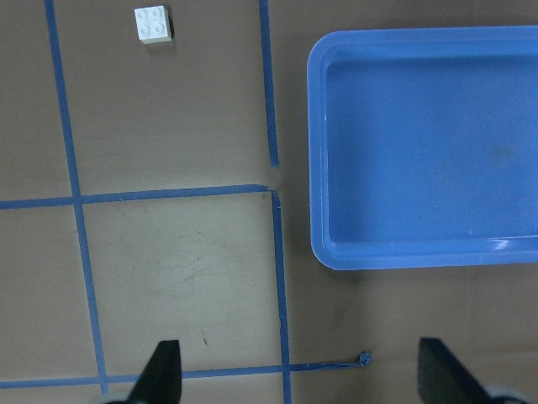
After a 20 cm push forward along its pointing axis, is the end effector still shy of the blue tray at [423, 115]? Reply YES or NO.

YES

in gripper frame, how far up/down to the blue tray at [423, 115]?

Go 12.6 cm up.

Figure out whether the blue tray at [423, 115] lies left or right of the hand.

The answer is right.

